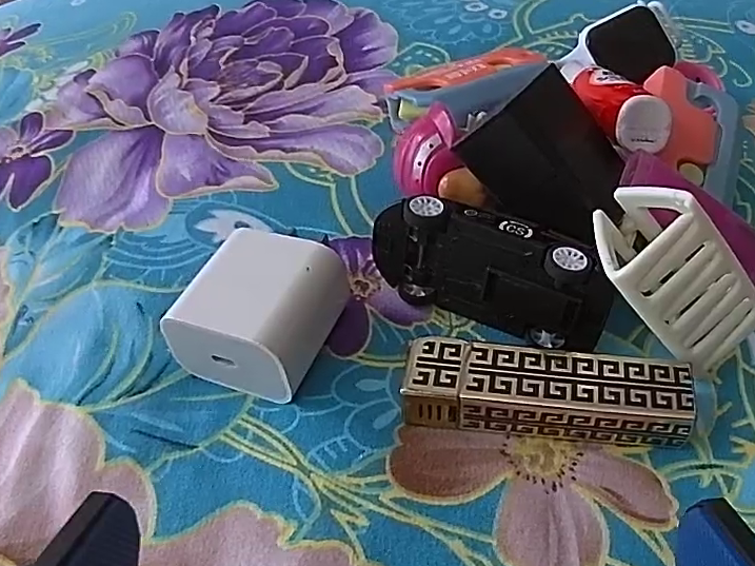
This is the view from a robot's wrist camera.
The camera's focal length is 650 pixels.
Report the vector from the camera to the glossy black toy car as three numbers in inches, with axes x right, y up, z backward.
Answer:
[1.2, 0.4, -7.0]
